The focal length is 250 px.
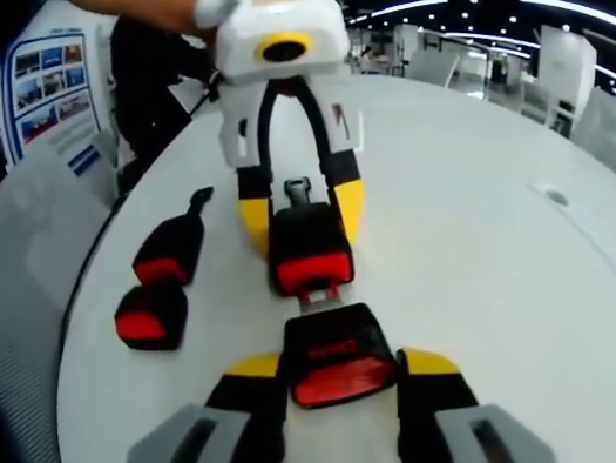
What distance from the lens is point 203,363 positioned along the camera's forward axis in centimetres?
12.7

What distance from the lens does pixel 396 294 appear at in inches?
5.91

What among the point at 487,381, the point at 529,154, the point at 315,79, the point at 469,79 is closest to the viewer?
the point at 487,381

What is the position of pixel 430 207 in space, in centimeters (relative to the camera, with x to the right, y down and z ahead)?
(11.6, -2.4, 21.6)

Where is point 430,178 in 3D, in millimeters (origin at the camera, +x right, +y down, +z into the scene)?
(140, -64, 259)

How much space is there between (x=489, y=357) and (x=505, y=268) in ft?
0.265

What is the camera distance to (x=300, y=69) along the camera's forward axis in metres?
0.124

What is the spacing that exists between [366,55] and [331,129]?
5896 millimetres

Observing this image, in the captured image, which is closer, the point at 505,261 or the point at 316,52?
the point at 316,52

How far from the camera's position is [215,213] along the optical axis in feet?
0.830

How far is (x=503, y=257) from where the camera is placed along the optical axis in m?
0.155

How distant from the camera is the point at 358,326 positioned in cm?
10.8

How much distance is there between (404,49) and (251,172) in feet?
20.400

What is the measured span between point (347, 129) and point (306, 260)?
0.298 ft

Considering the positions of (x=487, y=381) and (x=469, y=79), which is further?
(x=469, y=79)

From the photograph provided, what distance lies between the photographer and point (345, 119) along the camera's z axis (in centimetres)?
15.4

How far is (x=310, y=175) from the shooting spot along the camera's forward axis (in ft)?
0.944

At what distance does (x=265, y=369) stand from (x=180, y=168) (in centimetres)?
40.0

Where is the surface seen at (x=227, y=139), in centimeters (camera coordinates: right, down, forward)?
(-5.6, -6.2, 15.4)

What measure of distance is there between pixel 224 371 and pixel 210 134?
54.7 centimetres

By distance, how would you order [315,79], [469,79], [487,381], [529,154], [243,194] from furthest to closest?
[469,79]
[529,154]
[243,194]
[315,79]
[487,381]

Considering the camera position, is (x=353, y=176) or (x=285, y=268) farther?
(x=353, y=176)

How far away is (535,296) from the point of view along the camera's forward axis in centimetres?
12.1
